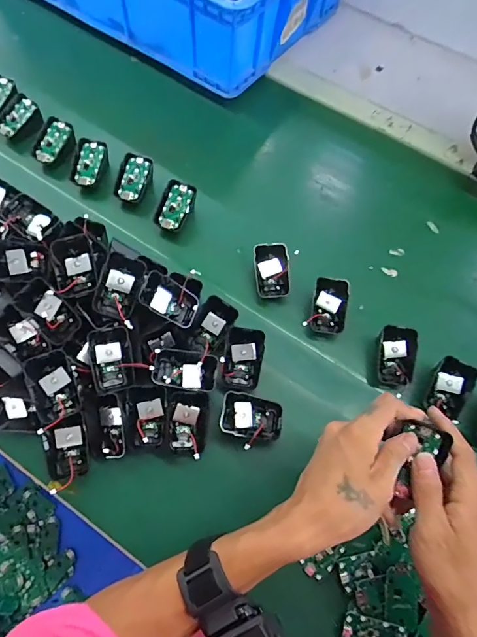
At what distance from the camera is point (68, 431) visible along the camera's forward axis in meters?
0.438

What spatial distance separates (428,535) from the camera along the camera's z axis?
0.314 meters

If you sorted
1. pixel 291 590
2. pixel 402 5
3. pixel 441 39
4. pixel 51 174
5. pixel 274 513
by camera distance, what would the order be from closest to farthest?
pixel 274 513 → pixel 291 590 → pixel 51 174 → pixel 441 39 → pixel 402 5

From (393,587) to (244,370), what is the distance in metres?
0.263

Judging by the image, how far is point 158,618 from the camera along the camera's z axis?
0.290 m

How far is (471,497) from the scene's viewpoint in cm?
32.2

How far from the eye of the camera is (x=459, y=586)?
0.303 m

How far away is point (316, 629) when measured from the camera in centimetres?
39.2

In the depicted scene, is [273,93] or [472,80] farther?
[273,93]

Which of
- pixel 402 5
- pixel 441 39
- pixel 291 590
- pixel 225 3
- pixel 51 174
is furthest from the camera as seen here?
pixel 402 5

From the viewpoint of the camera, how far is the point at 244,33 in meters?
0.594

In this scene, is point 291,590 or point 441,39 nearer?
point 291,590

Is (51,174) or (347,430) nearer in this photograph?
(347,430)

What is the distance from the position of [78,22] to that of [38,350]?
0.657 meters

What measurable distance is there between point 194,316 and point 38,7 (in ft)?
2.388

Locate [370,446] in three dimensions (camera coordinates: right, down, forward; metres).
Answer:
(0.104, 0.101, 0.319)

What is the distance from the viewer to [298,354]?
506 millimetres

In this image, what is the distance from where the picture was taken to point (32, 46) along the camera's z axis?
79.0 cm

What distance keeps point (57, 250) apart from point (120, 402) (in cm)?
18.5

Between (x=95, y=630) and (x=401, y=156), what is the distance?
71.8 cm

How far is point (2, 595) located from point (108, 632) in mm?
581

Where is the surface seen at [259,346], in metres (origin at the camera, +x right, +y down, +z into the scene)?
(0.024, 0.032, 0.469)

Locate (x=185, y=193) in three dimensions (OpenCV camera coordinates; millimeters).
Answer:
(-74, -174, 559)
